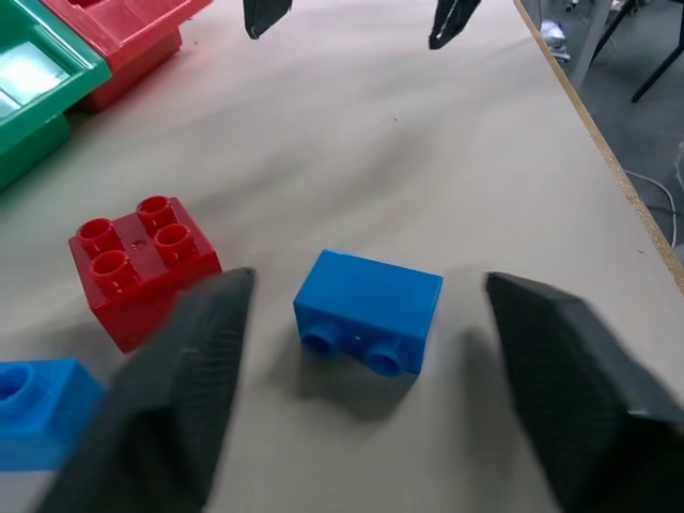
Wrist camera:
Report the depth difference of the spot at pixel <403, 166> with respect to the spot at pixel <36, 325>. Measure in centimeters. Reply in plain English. It's 4.3 centimeters deeper.
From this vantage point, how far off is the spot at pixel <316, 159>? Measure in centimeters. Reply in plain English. That's 17.3 centimeters.
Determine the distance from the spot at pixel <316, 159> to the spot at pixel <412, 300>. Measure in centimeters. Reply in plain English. About 9.4 centimeters.
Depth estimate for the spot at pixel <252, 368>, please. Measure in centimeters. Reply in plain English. Around 10.7 centimeters.
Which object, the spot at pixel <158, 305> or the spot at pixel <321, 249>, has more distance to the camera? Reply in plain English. The more distant is the spot at pixel <321, 249>.
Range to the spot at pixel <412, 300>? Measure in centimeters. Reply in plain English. Somewhere near 9.8 centimeters.
